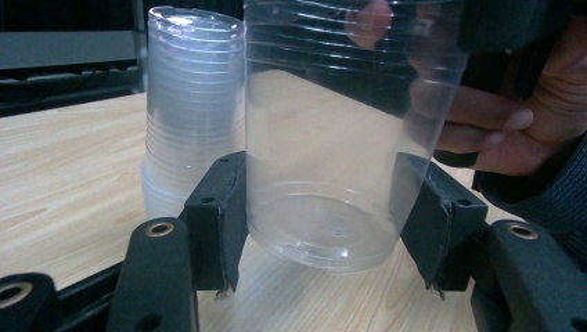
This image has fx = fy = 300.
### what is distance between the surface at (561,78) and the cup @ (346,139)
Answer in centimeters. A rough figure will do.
13 centimeters

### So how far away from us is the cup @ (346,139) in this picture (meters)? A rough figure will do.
0.07 meters

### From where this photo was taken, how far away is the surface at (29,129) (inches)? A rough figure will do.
14 inches

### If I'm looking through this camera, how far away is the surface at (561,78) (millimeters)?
134 millimeters

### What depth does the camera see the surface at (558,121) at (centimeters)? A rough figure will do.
16 centimeters

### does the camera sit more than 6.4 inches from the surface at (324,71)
no

